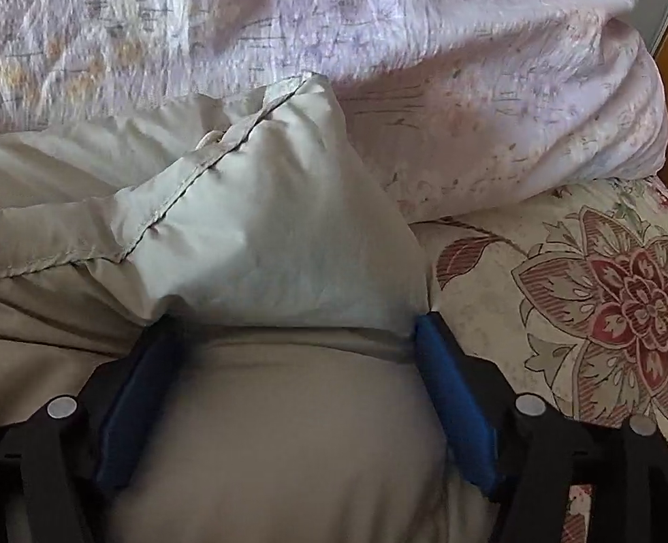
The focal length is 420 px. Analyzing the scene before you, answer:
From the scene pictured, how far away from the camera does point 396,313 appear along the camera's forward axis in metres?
0.12

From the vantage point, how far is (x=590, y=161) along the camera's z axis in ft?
0.67

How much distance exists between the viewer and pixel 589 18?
5.63 inches

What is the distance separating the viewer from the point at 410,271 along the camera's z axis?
0.393ft

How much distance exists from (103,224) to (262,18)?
8.2cm

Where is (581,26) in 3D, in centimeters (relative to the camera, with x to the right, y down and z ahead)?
(11.7, -10.5, 14.3)

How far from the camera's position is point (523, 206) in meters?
0.21

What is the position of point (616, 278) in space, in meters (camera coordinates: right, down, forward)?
(0.160, 0.010, 0.198)

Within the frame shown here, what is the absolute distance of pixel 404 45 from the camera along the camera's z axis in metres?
0.13

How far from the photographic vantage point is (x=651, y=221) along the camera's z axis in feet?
0.79

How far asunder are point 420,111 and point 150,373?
0.13 meters

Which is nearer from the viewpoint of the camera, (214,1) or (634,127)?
(214,1)

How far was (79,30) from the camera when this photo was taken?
10.0 cm

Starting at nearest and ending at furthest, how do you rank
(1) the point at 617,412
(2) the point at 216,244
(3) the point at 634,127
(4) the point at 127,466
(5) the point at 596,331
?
1. (4) the point at 127,466
2. (2) the point at 216,244
3. (1) the point at 617,412
4. (5) the point at 596,331
5. (3) the point at 634,127

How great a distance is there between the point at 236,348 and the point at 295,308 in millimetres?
22

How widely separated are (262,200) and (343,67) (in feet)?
0.21

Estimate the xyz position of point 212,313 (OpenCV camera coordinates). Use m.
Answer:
(-0.032, 0.011, 0.107)

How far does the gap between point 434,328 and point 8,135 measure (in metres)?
0.15

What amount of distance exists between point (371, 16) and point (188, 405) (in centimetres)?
13.1

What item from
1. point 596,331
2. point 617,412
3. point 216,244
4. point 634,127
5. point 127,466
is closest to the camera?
point 127,466

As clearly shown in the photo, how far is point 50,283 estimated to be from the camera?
0.09m

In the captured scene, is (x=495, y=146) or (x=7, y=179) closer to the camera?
(x=7, y=179)

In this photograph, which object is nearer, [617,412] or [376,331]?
[376,331]
